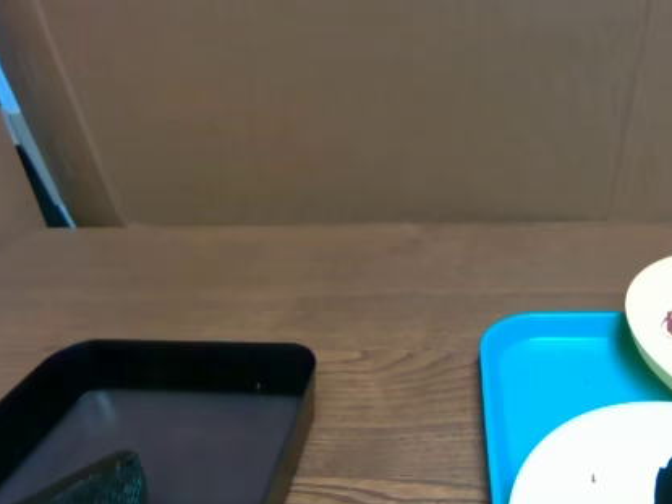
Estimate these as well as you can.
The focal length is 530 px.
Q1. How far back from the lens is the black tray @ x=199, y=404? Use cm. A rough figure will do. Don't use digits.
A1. thirty-six centimetres

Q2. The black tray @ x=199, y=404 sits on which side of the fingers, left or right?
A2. left

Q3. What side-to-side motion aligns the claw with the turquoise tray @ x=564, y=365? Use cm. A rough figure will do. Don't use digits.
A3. right by twelve centimetres

